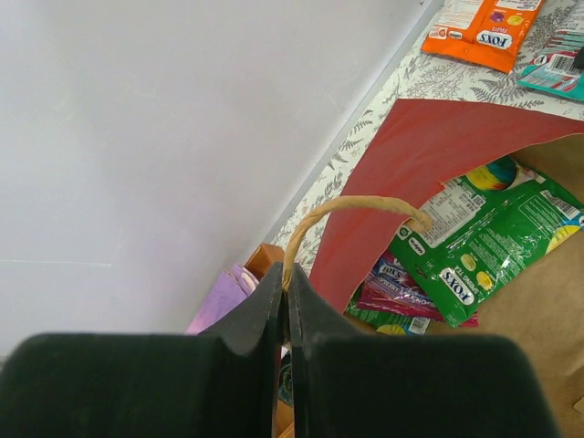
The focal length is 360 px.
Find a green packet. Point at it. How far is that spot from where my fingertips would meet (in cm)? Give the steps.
Where the fingertips would meet: pixel (285, 268), depth ≈ 14.9 cm
Green packet: pixel (502, 214), depth ≈ 35.4 cm
Forward = object depth - fingertip depth = 35.4 - 14.9 = 20.5 cm
Right of the fingertips ≈ 21.3 cm
Down from the fingertips ≈ -2.8 cm
Total distance = √(forward² + right² + down²) = √(20.5² + 21.3² + (-2.8)²) = 29.7 cm
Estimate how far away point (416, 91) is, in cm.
51.8
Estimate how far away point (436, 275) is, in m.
0.374
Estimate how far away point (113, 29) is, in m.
0.385
